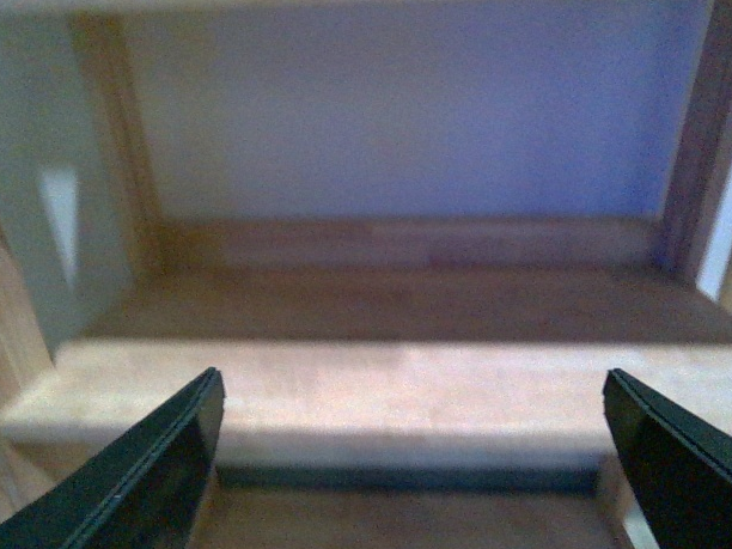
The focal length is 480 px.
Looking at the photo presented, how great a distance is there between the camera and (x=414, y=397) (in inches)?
14.49

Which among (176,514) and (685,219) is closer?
(176,514)

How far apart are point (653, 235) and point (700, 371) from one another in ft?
0.670

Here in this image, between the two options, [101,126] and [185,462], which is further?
[101,126]

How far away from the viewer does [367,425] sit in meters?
0.344

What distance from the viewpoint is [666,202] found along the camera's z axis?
552 mm

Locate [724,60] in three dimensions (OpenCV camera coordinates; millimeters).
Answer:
(344, -206, 451)

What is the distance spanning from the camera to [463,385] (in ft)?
1.252

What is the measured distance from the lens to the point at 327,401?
367 mm

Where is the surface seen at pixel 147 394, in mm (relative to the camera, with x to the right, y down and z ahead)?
(-170, 94, 371)

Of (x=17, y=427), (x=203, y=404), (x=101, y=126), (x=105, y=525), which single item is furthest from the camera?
(x=101, y=126)

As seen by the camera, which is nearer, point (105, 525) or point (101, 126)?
point (105, 525)

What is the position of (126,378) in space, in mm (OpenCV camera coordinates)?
(-196, 85, 389)

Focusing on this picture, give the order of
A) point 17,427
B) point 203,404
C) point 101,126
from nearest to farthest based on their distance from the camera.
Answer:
point 203,404
point 17,427
point 101,126

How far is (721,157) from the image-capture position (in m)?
0.461

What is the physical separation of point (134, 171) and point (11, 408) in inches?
11.42

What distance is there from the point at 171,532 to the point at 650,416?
3.38 inches

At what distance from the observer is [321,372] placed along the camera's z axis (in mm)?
400

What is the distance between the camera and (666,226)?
54.3cm

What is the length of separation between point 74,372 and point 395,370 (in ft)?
0.872

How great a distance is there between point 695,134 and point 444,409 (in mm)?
407

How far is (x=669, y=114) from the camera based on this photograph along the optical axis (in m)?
0.527

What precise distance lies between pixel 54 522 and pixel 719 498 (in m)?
0.094
